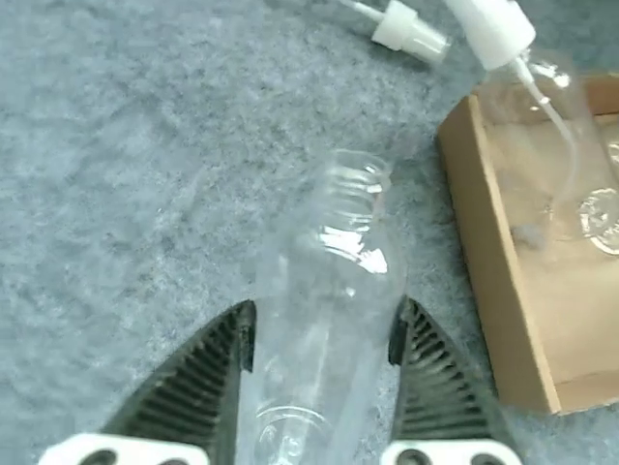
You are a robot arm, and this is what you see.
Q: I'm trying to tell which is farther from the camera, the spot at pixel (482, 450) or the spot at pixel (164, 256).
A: the spot at pixel (164, 256)
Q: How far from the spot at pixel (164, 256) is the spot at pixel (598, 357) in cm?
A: 23 centimetres
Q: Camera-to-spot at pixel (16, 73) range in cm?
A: 23 centimetres
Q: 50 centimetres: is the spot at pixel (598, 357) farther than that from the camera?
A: no
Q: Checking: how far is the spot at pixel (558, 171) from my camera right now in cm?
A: 26 centimetres
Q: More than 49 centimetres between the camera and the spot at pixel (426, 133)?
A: no
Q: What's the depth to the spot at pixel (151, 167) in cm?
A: 23 centimetres
